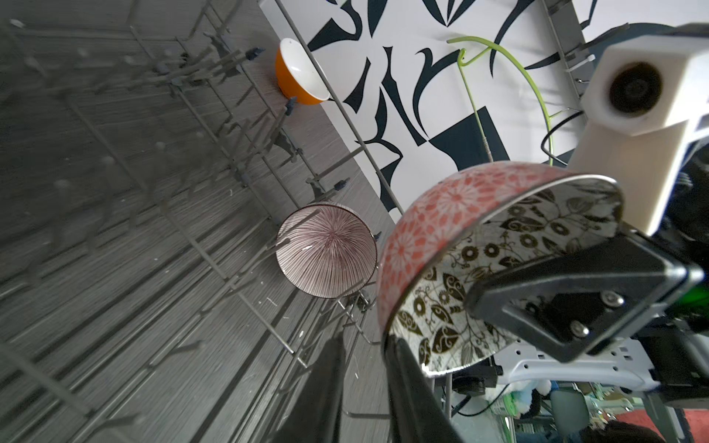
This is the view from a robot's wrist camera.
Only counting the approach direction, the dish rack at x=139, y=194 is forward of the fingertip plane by 155 mm.
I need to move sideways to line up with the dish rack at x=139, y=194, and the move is 211 mm to the left.
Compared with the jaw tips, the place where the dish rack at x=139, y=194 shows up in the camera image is higher.
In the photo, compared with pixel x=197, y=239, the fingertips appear lower.
